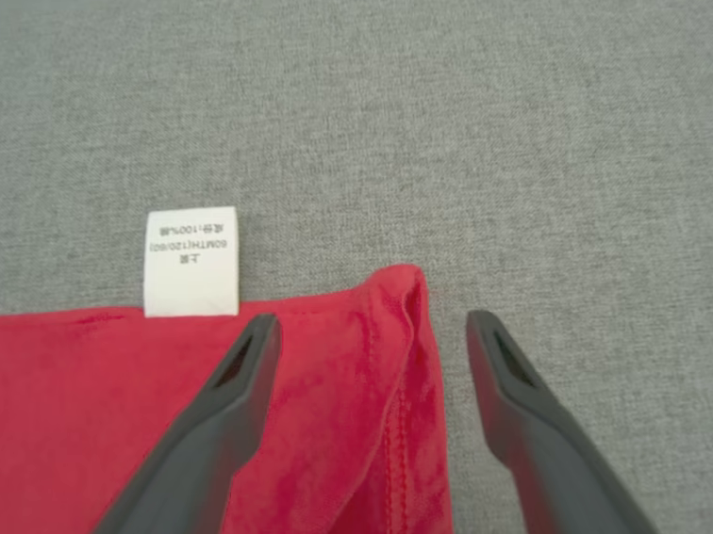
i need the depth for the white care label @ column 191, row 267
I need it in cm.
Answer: Its depth is about 13.4 cm.
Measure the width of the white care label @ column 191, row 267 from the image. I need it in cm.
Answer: Best guess: 2.6 cm.
